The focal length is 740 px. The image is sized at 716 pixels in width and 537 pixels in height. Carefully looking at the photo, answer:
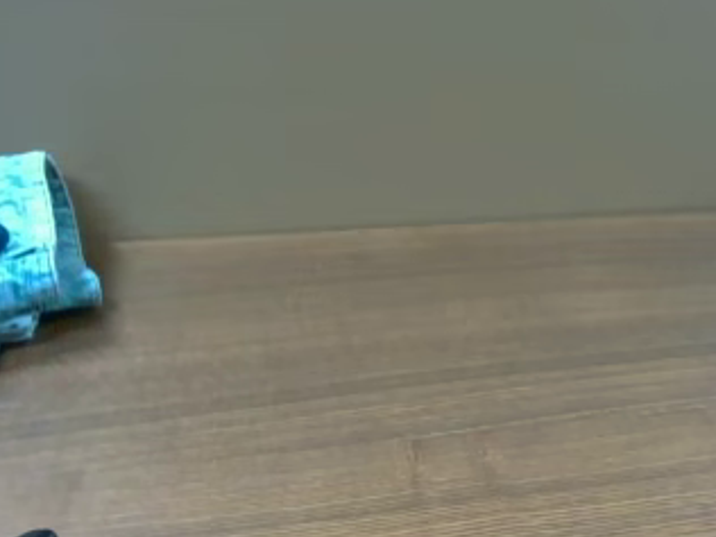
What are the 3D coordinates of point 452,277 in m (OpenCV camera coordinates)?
(0.071, 0.007, 0.545)

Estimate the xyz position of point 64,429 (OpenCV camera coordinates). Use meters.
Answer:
(-0.153, 0.085, 0.398)

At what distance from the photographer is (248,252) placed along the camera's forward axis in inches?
23.10

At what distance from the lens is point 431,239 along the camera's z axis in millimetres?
610

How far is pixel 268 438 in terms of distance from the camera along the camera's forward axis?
386 millimetres

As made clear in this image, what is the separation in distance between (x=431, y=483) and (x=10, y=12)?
0.417 metres

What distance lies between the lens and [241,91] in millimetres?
563

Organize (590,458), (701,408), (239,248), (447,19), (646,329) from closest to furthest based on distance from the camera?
1. (590,458)
2. (701,408)
3. (646,329)
4. (447,19)
5. (239,248)

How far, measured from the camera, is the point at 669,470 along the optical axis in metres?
0.353

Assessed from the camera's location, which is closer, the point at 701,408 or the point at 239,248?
the point at 701,408

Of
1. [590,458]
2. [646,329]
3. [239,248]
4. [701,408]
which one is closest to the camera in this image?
[590,458]

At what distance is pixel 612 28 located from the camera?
0.568 meters

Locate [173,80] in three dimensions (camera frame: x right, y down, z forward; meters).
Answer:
(-0.131, -0.135, 0.554)

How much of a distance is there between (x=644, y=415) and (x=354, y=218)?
12.20 inches

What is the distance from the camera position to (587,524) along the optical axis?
0.323 m

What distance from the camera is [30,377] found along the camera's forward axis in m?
0.442

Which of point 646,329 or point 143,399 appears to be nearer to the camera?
point 143,399

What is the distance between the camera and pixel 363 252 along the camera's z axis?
1.916ft

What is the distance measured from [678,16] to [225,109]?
36.0 centimetres

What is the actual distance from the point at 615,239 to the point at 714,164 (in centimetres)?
13.1

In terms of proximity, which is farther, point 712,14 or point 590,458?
point 712,14

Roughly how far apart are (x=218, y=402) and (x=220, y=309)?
0.105 metres

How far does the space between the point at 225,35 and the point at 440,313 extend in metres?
0.249
